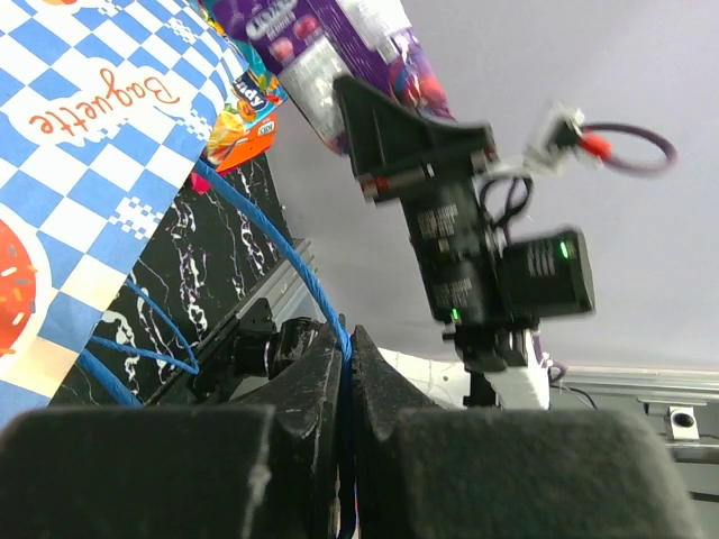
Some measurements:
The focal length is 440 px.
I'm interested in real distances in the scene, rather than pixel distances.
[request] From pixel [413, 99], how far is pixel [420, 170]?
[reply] 62 millimeters
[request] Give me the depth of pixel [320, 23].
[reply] 318 millimeters
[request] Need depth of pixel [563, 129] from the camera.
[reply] 287 millimeters
